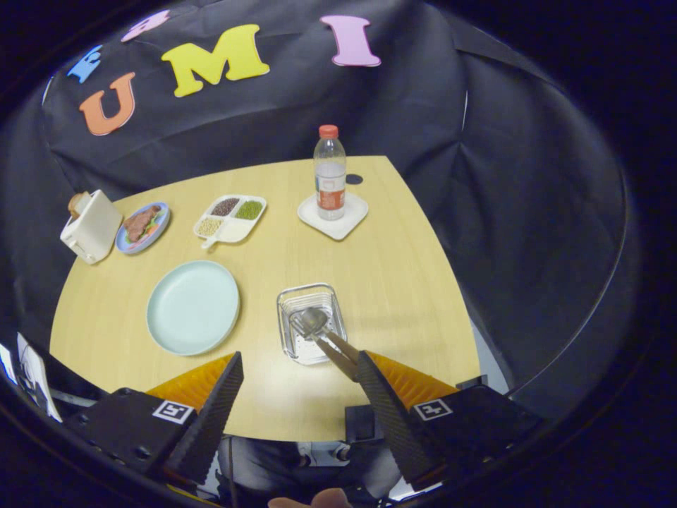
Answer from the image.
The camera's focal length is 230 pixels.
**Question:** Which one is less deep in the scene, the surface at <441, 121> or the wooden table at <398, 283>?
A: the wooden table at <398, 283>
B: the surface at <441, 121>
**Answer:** A: the wooden table at <398, 283>

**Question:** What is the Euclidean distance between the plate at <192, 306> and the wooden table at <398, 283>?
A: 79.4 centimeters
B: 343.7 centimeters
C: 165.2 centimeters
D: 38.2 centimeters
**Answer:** D: 38.2 centimeters

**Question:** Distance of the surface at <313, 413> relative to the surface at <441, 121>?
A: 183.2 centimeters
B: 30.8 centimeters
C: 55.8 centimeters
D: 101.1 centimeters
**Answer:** D: 101.1 centimeters

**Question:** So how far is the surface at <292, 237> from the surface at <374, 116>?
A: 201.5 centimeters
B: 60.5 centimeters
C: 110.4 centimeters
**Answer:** B: 60.5 centimeters

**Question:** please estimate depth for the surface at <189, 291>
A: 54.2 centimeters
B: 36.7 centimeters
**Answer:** B: 36.7 centimeters

